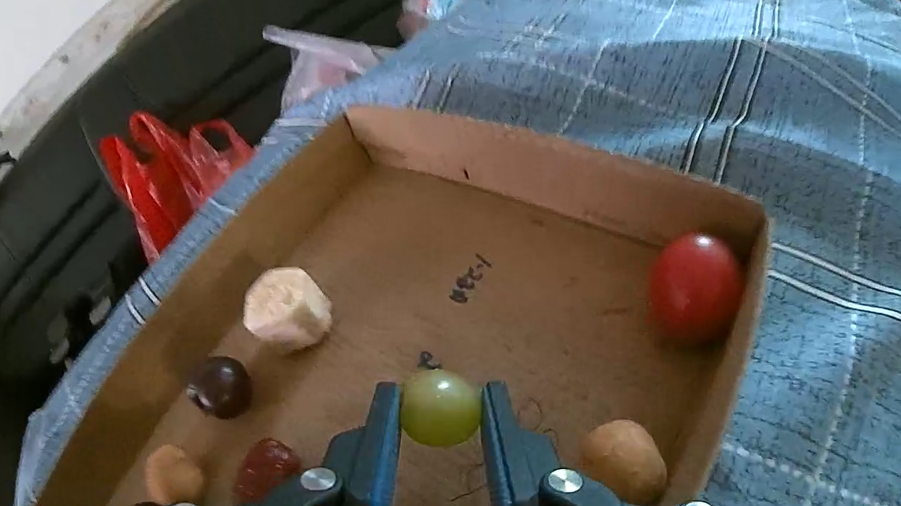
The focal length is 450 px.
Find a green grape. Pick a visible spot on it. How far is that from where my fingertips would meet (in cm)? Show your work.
Where the fingertips would meet: pixel (440, 408), depth ≈ 12.9 cm
Green grape: pixel (440, 414), depth ≈ 11.0 cm
Ahead = object depth − fingertip depth = 11.0 − 12.9 = -1.9 cm
Right of the fingertips ≈ 0.0 cm
Down from the fingertips ≈ -0.4 cm
Straight-line distance = √(ahead² + right² + down²) = √((-1.9)² + 0.0² + (-0.4)²) = 1.9 cm
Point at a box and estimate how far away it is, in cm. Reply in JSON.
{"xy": [392, 201], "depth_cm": 21.1}
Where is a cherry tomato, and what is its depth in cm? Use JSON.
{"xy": [697, 276], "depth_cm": 11.5}
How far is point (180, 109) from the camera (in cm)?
79.2
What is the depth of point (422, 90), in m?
0.237
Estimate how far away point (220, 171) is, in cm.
64.2
